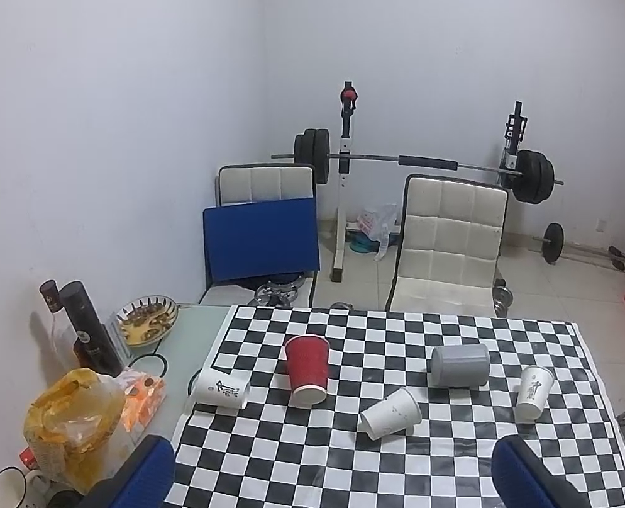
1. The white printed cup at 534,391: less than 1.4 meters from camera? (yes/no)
Yes.
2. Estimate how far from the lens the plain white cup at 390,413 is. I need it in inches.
23.0 inches.
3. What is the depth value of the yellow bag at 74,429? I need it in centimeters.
39.3 centimeters.
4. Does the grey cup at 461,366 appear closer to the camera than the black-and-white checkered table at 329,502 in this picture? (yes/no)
No.
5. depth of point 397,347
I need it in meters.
0.794 meters.
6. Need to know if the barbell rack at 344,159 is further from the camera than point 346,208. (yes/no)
No.
